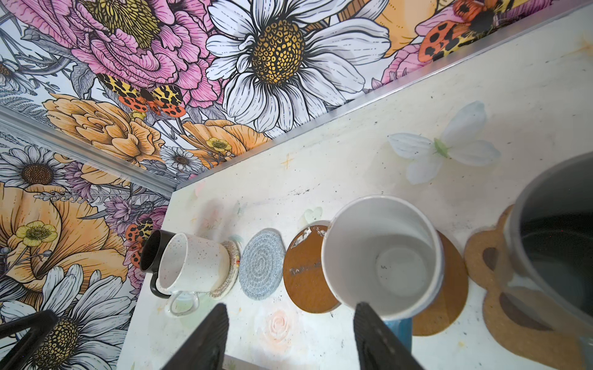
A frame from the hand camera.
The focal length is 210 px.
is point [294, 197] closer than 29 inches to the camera Yes.
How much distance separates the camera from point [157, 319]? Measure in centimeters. 50.3
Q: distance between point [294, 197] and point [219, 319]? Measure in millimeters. 299
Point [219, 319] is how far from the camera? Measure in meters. 0.081
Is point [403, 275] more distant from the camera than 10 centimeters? Yes.
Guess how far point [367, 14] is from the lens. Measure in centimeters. 27.7
